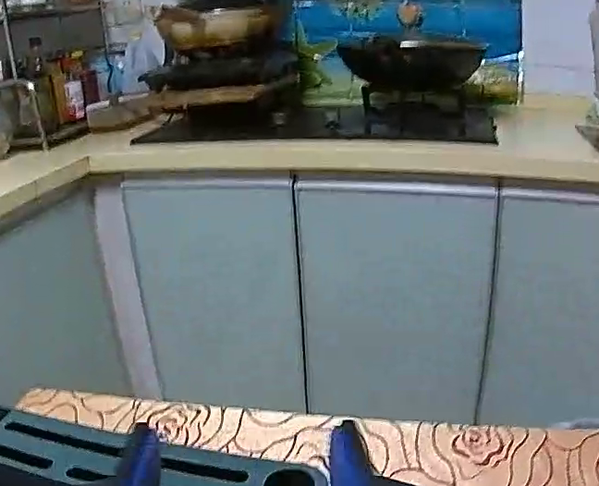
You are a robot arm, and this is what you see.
Operator: What distance is there between the spot at x=1, y=44 and the spot at x=548, y=269 in centimeters? Format: JSON
Robot: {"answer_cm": 134.9}
Operator: Relative to the camera, is the spot at x=156, y=358 nearer than the spot at x=548, y=269? Format: JSON
Robot: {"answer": false}
Operator: distance from camera to the spot at x=307, y=228 in centimeters? Format: JSON
Robot: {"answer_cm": 105.5}
Operator: How far off is the spot at x=536, y=413 from whoever took this picture in centimeters? Format: JSON
Robot: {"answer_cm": 106.0}
Operator: Next, the distance between the spot at x=307, y=228 and the spot at x=156, y=358. Report lengths in centimeters. Format: JSON
Robot: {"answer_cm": 51.0}
Operator: What is the depth value of the spot at x=544, y=399 in centimeters? Format: JSON
Robot: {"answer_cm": 104.5}
Operator: i need the depth for the spot at x=442, y=459
Report lengths in centimeters. Format: JSON
Robot: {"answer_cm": 41.6}
Operator: How far off is the spot at x=536, y=413 from the spot at x=442, y=459 in centimeters? Format: JSON
Robot: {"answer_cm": 76.5}
